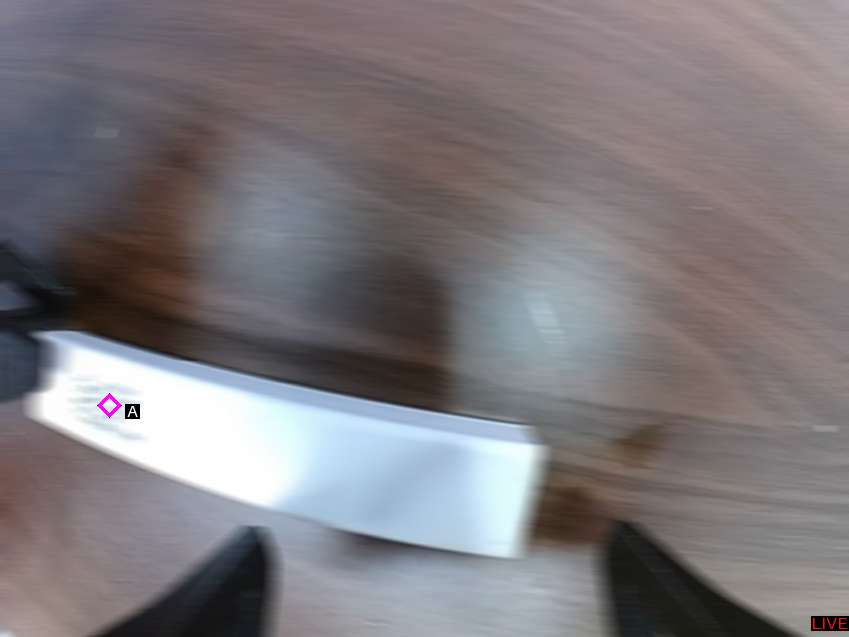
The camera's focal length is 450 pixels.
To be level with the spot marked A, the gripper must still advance 2.1 centimetres.
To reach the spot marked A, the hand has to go left.
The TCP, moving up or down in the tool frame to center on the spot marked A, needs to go 2.3 centimetres up.
